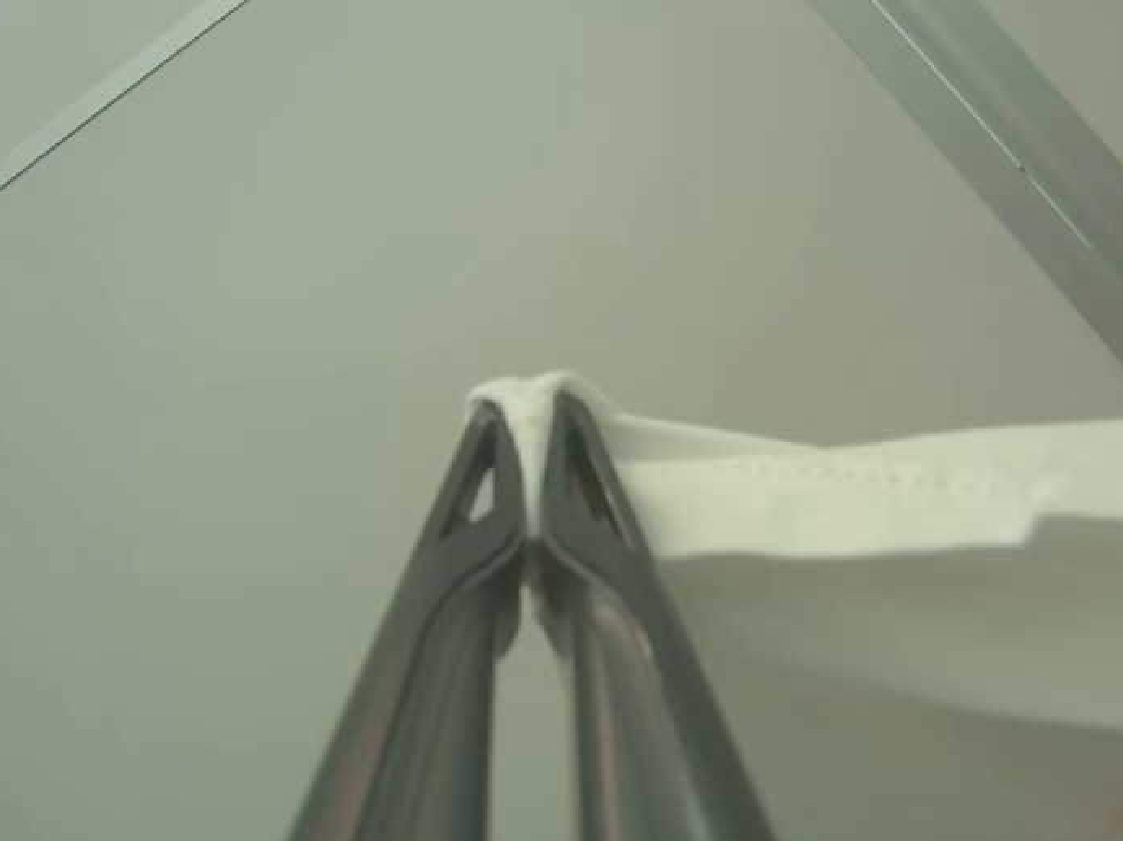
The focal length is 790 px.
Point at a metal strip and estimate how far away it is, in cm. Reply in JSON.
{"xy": [993, 143], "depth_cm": 47.8}
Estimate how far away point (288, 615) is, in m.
0.494
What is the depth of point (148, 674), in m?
0.500
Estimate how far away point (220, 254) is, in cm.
53.2
